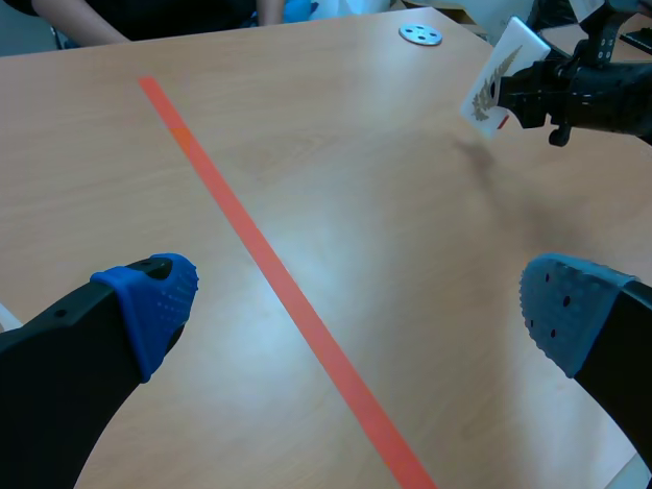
The distance of the white foam card near (497, 78) from the point at (524, 81) is about 49 mm.
The z-distance from the camera to the white foam card near (497, 78) is 438 mm.
The point at (516, 478) is at a depth of 268 mm.
The Euclidean distance from the point at (413, 70) to the point at (51, 11) measures 579 mm.
